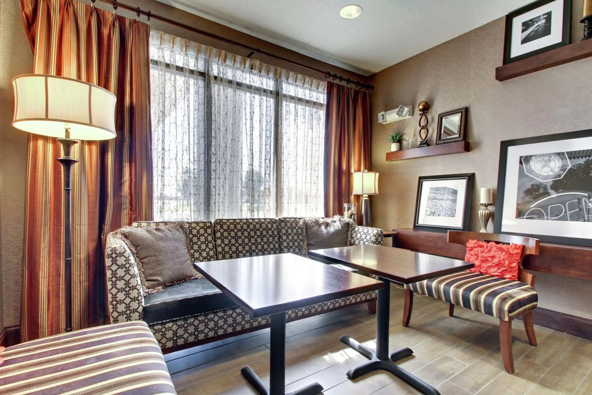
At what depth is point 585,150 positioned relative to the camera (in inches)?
83.1

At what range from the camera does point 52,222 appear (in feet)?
6.31

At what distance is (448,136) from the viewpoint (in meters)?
3.00

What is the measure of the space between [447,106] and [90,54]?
10.8 feet

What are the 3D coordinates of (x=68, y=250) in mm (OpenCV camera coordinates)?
(-1322, 307, 1642)

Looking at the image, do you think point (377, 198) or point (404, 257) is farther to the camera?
point (377, 198)

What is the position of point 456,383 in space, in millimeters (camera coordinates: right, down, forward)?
(881, 1020, 1548)

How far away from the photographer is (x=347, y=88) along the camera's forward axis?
3.62 metres

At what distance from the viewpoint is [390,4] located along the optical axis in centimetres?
246

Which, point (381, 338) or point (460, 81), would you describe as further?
point (460, 81)

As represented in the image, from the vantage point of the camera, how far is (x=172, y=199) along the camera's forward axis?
247cm

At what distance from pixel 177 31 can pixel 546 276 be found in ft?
12.5

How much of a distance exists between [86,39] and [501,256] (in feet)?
11.4

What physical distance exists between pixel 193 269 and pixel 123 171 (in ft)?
3.10

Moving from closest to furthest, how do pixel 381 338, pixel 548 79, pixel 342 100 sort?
pixel 381 338, pixel 548 79, pixel 342 100

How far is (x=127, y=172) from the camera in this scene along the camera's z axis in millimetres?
2221

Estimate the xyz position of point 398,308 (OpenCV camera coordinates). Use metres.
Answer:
(0.96, 1.04, 2.64)

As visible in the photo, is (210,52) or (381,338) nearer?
(381,338)

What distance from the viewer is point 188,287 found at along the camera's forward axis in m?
1.91

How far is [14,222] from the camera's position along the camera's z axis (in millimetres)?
1943

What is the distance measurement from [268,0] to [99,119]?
1.75m

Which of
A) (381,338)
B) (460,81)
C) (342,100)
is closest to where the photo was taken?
(381,338)

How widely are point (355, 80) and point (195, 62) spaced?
214 centimetres
